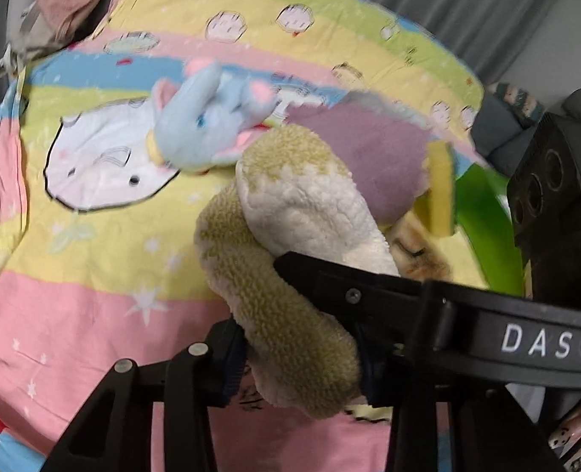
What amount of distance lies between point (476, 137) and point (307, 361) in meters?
0.942

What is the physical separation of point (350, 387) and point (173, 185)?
18.3 cm

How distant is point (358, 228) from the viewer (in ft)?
0.363

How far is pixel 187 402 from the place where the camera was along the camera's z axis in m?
0.054

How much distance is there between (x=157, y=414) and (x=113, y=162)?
0.612 feet

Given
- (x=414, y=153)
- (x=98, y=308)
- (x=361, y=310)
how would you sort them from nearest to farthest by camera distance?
(x=361, y=310) < (x=98, y=308) < (x=414, y=153)

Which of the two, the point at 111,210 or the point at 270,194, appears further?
the point at 111,210

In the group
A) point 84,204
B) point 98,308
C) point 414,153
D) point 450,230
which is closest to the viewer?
point 98,308

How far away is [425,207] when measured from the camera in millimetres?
265

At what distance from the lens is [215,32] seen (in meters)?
0.371

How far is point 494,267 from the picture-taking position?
0.244 m

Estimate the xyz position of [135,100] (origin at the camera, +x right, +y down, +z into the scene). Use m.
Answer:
(-0.168, -0.144, 0.216)

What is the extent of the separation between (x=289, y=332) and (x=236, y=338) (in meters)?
0.019

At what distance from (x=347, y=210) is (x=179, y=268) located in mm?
111

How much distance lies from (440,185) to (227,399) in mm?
246

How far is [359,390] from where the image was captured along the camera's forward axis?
0.247ft

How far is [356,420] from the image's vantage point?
4.93 inches

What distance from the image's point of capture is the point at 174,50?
0.311 m

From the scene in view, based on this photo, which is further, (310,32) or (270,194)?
(310,32)

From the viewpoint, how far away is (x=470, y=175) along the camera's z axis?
0.913 feet

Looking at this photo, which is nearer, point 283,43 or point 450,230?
point 450,230

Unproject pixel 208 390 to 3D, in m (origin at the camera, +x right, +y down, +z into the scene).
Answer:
(-0.025, 0.045, 0.064)

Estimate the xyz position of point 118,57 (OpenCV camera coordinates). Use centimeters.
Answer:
(-26.0, -26.2, 25.5)
